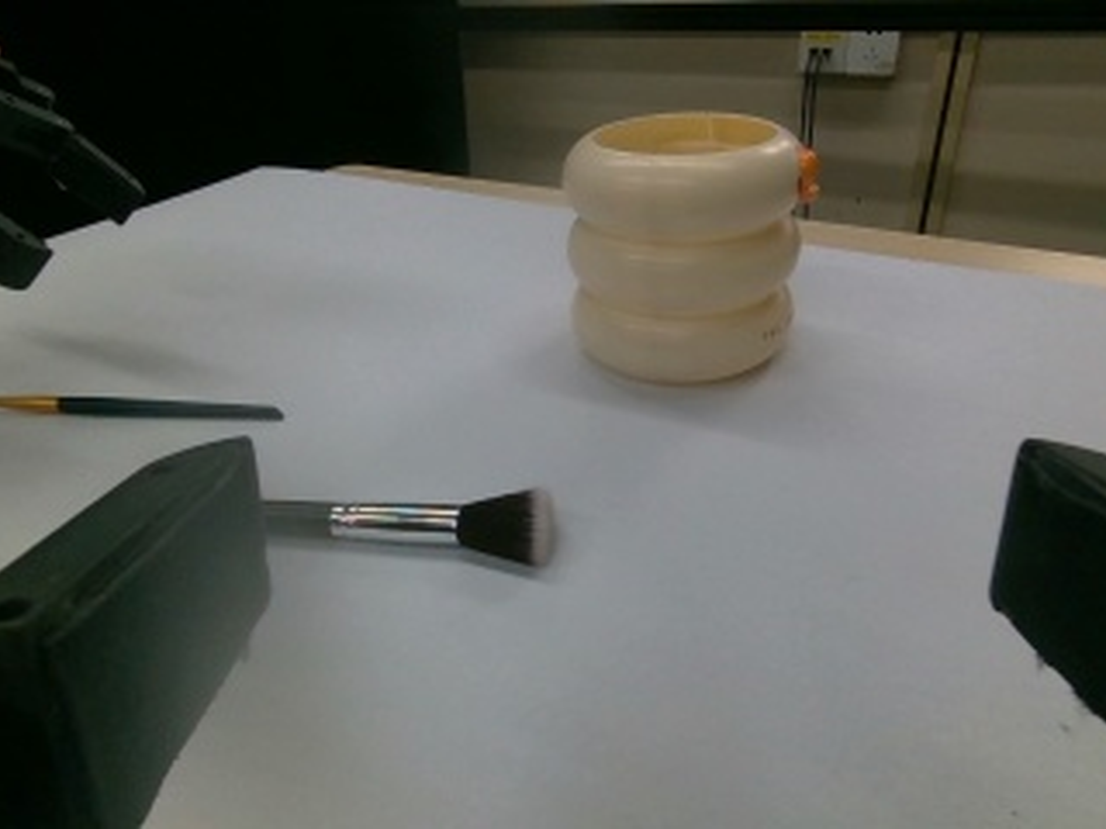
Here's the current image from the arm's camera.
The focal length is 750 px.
Q: In the real world, how wide is the cream ribbed cup in cm? Round it.
A: 10
Q: Which is further into the scene, the silver ferrule or the cream ribbed cup?
A: cream ribbed cup
